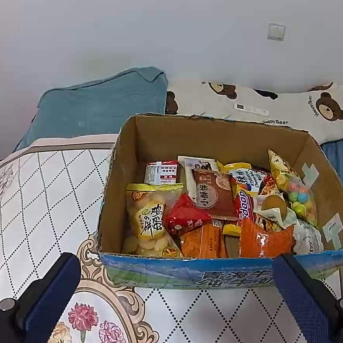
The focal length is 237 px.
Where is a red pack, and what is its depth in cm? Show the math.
Location: (185, 218)
Edge pixels: (173, 234), (197, 207)
Apparent size = sqrt((197 - 173)^2 + (234 - 207)^2) = 36 px
Actual size: about 4.9 cm
Depth = focal length * actual size / apparent size = 237 * 4.9 / 36 = 32.3 cm
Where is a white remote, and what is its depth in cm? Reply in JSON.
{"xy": [251, 110], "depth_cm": 101.8}
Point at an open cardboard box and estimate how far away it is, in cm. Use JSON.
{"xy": [334, 193], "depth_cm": 31.9}
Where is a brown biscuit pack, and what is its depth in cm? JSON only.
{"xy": [212, 195], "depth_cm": 35.5}
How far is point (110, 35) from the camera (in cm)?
91.1
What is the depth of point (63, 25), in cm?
84.0
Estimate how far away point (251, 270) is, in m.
0.239
